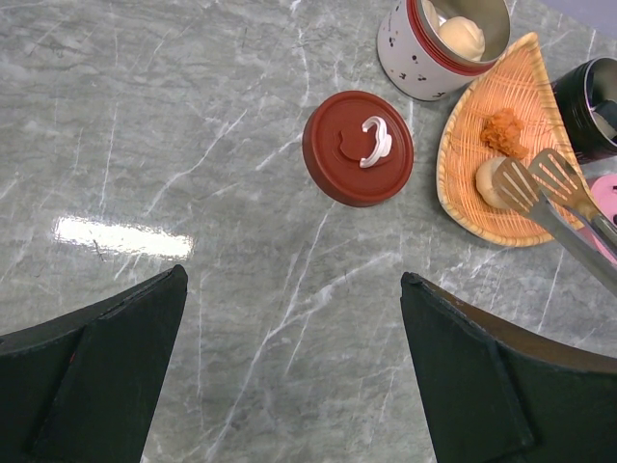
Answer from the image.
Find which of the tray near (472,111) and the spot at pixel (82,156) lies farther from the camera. The tray near (472,111).
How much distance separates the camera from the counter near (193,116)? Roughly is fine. 33cm.
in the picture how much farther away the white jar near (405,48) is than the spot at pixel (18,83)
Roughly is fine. 8cm.
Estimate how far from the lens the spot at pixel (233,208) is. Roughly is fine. 33cm.
